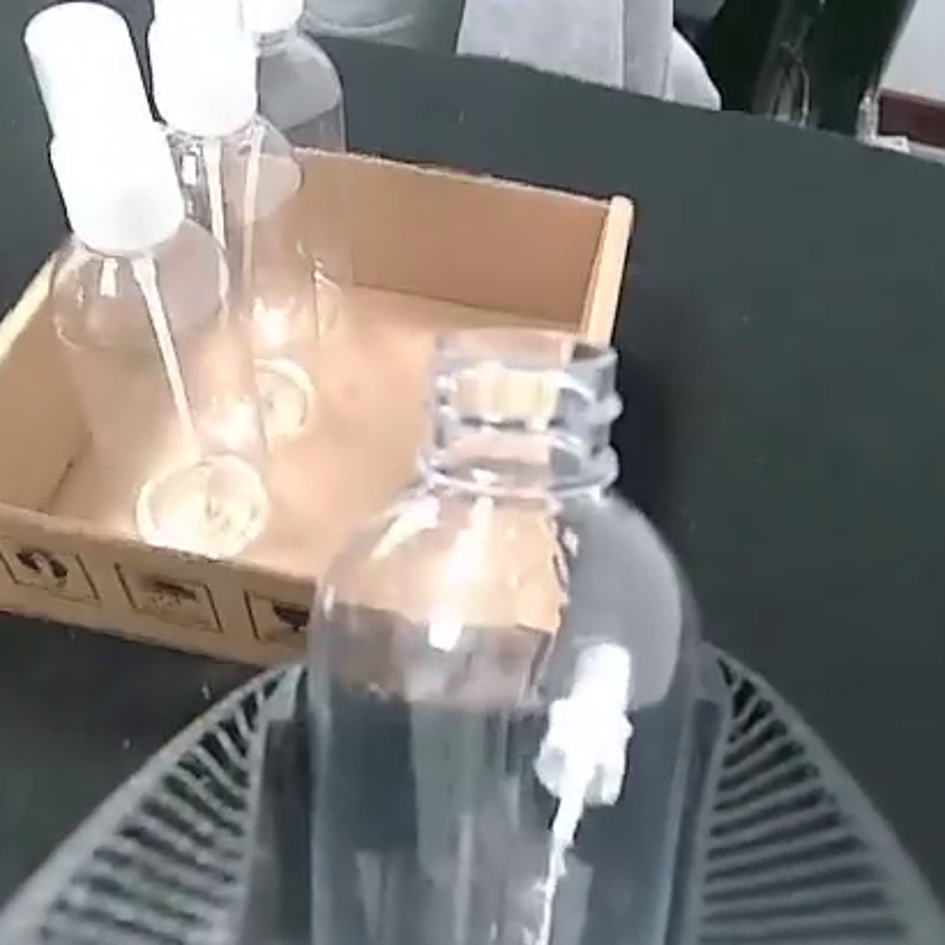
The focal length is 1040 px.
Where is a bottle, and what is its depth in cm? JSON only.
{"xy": [503, 664], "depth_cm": 9.9}
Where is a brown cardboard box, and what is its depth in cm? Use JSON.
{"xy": [1, 487], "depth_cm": 26.4}
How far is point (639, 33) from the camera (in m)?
0.472
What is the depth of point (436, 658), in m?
0.100
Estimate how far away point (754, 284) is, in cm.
35.0
